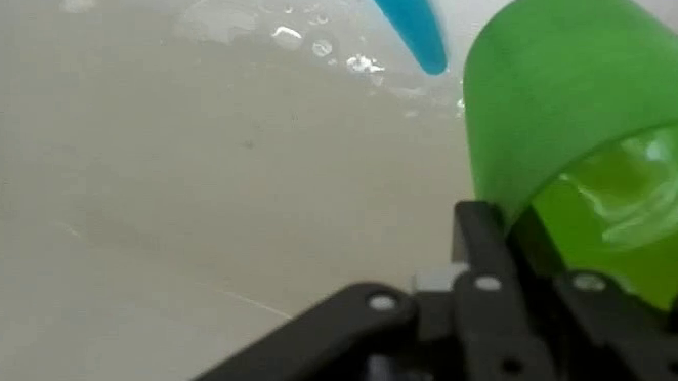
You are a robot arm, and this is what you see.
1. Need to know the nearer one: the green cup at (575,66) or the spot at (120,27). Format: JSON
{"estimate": "green cup at (575,66)"}
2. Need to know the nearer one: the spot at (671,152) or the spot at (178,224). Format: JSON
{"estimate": "spot at (671,152)"}
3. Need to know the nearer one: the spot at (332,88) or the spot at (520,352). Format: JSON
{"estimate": "spot at (520,352)"}
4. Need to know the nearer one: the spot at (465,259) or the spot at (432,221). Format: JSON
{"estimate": "spot at (465,259)"}
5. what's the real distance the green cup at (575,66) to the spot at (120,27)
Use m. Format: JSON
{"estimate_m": 0.271}
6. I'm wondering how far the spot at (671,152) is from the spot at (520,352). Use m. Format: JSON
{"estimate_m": 0.121}
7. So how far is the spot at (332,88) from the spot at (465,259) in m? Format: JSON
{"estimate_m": 0.232}
